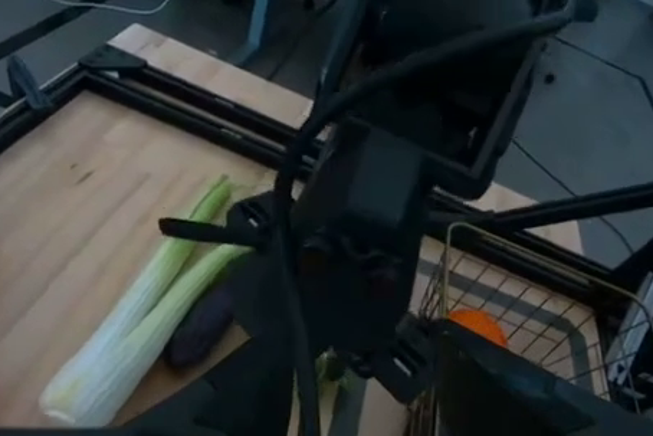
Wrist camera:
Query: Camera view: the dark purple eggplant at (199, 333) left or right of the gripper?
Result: left
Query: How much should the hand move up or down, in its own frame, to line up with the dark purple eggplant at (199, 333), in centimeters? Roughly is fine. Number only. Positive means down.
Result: 13
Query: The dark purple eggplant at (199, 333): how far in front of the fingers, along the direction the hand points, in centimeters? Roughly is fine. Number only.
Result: 25
